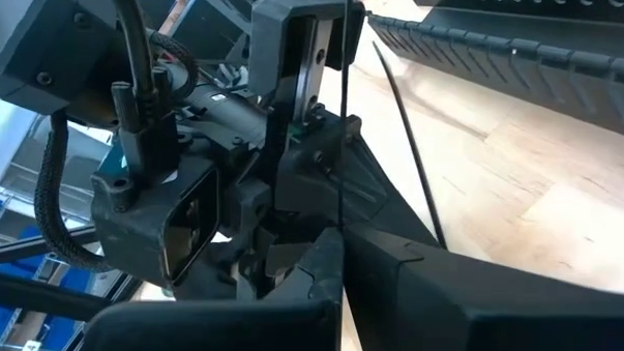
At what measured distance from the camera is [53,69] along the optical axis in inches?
5.46

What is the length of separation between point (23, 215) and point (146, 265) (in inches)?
192.37

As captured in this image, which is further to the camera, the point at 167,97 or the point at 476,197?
the point at 476,197

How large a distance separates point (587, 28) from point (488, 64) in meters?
0.05

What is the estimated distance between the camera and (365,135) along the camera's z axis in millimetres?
271

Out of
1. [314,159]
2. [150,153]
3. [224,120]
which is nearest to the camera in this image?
[150,153]

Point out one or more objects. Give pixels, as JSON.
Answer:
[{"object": "thin black strip", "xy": [345, 85]}]

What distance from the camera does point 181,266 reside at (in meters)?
0.15

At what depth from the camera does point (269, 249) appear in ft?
0.58

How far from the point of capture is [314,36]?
0.13 meters

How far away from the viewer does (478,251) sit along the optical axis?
16.2cm

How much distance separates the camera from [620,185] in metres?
0.13

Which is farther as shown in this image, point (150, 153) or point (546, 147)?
point (546, 147)

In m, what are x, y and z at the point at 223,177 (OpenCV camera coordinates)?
(-0.042, 0.001, 0.158)

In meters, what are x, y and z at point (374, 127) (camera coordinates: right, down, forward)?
(0.049, -0.038, 0.268)

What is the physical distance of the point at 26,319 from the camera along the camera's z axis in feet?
9.99

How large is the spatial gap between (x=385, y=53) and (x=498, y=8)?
10.7cm

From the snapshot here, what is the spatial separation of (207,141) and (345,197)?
0.07 metres
